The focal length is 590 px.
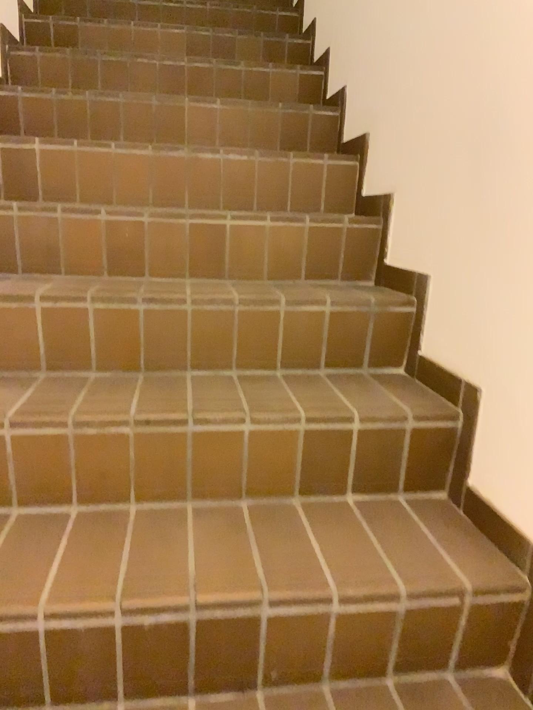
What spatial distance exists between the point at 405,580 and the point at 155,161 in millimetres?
1419

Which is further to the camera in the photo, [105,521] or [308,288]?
[308,288]

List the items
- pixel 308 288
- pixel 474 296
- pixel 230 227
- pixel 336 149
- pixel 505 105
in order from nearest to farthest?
pixel 505 105 < pixel 474 296 < pixel 308 288 < pixel 230 227 < pixel 336 149

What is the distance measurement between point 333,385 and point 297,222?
1.59 ft

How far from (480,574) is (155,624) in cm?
53

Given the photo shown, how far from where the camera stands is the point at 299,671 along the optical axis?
906 millimetres

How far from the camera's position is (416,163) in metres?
1.41

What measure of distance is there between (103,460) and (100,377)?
0.28 metres

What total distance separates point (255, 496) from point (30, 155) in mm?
1269

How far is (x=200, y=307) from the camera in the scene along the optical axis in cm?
130

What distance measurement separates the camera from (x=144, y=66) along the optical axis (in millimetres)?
2246

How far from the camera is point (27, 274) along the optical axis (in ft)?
4.81

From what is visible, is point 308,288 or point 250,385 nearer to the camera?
point 250,385

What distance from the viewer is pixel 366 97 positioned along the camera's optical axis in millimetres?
1771

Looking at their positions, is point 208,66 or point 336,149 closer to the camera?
point 336,149

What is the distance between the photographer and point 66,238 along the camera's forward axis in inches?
58.6

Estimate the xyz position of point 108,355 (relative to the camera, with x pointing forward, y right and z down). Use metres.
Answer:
(1.31, -0.35, 0.02)

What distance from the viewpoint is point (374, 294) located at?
4.68 ft

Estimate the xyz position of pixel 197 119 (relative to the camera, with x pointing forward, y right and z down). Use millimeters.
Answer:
(2033, -234, -782)

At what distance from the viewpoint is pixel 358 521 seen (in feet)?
3.55

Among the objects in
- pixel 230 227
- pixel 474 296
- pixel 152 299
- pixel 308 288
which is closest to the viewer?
pixel 474 296

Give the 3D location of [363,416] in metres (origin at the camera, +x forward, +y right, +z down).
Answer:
(1.15, 0.19, 0.13)

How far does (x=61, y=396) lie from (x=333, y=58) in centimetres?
167
